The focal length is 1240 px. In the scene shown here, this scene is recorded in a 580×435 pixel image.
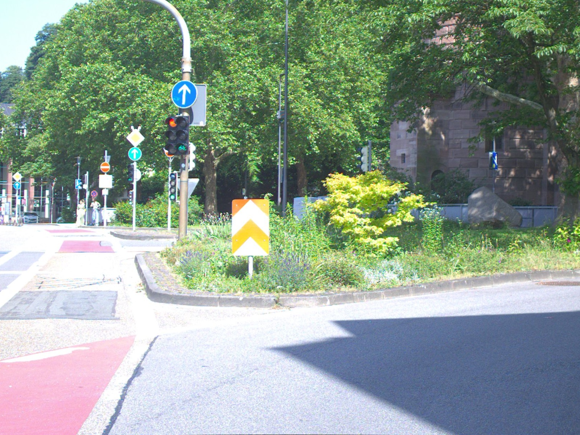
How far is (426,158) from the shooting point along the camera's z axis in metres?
61.3

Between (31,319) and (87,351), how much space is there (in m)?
2.94

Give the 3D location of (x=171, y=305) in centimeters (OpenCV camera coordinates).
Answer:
(-154, 114, 1619)

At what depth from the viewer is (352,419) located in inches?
332

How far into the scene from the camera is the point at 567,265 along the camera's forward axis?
805 inches

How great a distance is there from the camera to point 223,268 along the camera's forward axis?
1842 cm

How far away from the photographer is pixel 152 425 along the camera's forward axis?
8278 millimetres

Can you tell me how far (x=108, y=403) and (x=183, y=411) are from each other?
0.66 m

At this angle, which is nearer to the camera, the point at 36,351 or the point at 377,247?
the point at 36,351

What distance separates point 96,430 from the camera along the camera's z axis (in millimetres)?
7983

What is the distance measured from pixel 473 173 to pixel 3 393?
4802 centimetres

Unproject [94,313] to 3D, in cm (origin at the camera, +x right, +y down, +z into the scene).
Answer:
(-239, 117, 1518)

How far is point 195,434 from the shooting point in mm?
7885

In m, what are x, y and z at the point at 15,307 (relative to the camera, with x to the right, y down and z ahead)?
(-3.57, 1.16, 16.07)

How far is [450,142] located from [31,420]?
54.3 metres

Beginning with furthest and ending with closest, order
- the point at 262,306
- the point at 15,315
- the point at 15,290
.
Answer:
1. the point at 15,290
2. the point at 262,306
3. the point at 15,315

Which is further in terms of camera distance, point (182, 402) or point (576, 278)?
point (576, 278)

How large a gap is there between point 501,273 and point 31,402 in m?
11.7

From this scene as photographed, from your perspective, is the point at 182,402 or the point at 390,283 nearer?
the point at 182,402

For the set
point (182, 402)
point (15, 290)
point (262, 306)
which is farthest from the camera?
point (15, 290)

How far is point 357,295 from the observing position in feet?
54.0

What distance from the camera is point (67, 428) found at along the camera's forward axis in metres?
8.03

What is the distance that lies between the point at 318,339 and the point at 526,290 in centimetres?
654
